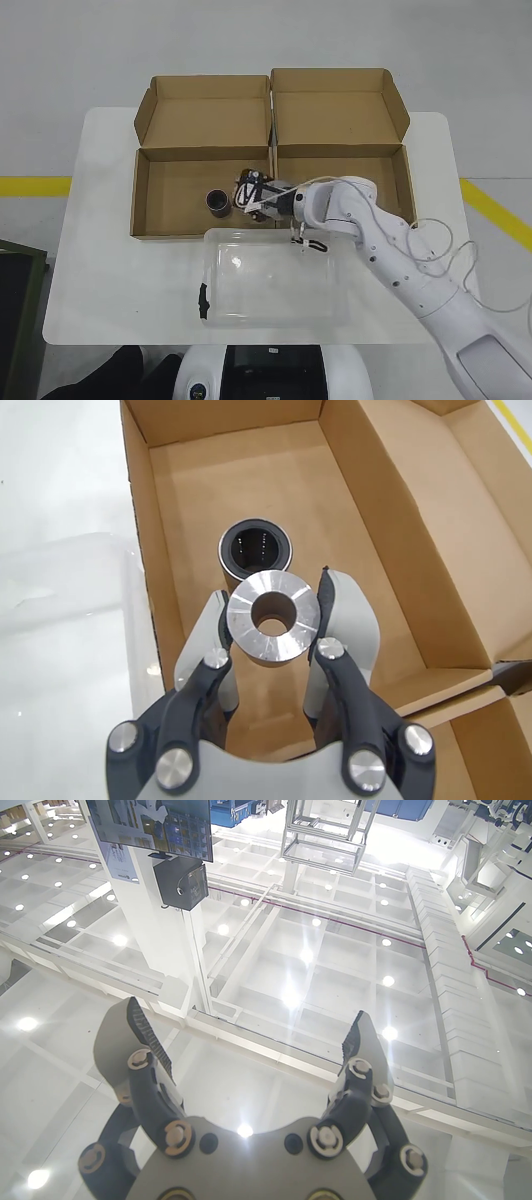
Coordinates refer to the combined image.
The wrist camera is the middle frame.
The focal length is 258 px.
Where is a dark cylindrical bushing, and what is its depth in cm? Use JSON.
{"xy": [253, 551], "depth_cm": 20.0}
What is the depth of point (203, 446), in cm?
28.1
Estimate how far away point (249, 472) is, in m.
0.28
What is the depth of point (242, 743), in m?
0.18
